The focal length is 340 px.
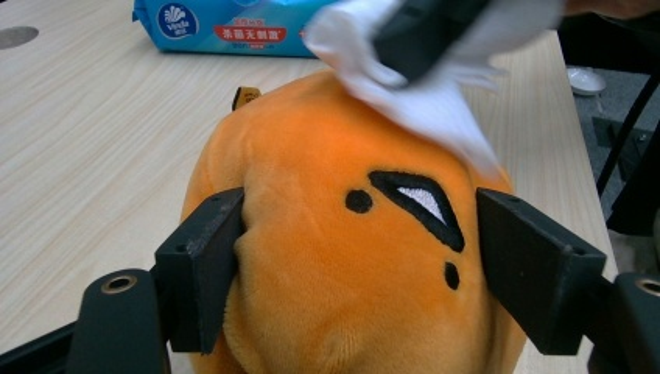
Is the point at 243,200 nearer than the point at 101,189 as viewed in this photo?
Yes

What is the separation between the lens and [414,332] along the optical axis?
6.6 centimetres

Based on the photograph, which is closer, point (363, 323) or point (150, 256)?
point (363, 323)

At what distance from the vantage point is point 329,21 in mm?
90

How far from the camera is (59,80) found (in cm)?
28.1

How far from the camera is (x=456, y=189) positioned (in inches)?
3.38

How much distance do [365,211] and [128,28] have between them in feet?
1.233

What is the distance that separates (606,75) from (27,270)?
6.131 feet

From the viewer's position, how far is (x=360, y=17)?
0.290 feet

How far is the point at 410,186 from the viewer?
0.081 m

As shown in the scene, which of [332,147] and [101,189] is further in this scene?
[101,189]

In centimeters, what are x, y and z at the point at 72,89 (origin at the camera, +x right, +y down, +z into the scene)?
(-20.8, -7.9, 27.2)

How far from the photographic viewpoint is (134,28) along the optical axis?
0.339 meters

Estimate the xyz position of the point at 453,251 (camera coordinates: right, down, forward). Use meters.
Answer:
(0.029, 0.015, 0.078)

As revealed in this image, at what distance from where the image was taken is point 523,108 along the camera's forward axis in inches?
10.12

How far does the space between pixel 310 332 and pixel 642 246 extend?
1.243 ft

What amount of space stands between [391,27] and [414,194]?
46mm

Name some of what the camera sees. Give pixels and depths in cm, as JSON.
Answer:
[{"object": "orange plush toy", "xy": [343, 234], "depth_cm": 7.5}]
